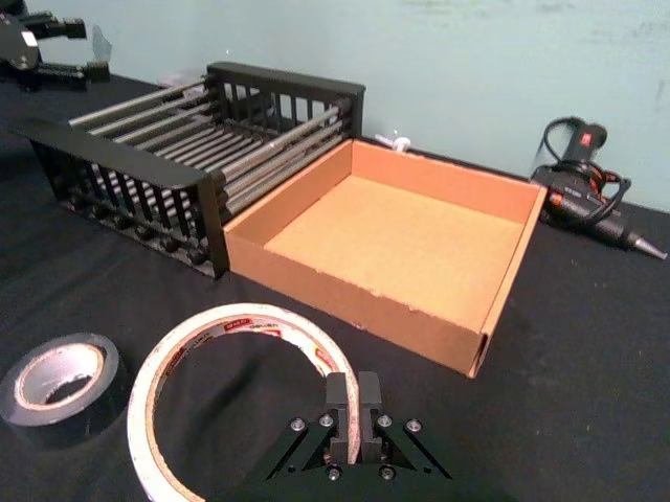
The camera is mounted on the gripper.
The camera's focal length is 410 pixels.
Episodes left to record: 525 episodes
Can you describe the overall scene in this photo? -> A black gripper reaches over a dark surface holding a ring of pale tape, with a dark roll of tape to the left. Behind them are a black rack with metal bars, an open, empty cardboard box and a black tool with a coiled cable. A pale blue-green wall forms the background.
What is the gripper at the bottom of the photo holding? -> A large roll of pale tape
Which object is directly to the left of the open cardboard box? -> The black rack with metal bars is next to the box on its left.
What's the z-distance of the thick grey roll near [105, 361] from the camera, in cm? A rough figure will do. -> 23
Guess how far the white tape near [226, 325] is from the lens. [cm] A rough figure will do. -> 19
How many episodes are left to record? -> 525 episodes
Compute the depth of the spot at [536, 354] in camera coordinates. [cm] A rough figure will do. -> 26
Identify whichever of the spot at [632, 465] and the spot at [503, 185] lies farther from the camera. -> spot at [503, 185]
